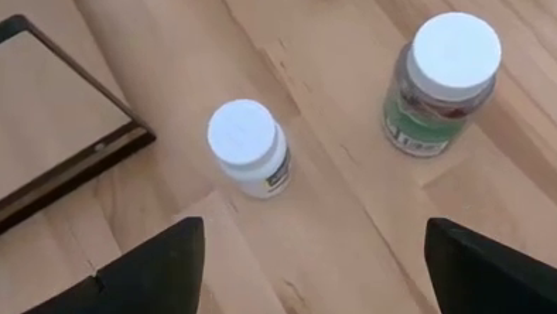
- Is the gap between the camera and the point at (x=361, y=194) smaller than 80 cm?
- Yes.
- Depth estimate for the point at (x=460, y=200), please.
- I'd estimate 35.4 cm.
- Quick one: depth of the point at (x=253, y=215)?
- It's 36.8 cm away.
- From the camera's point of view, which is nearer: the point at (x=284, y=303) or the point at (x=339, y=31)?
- The point at (x=284, y=303) is closer.
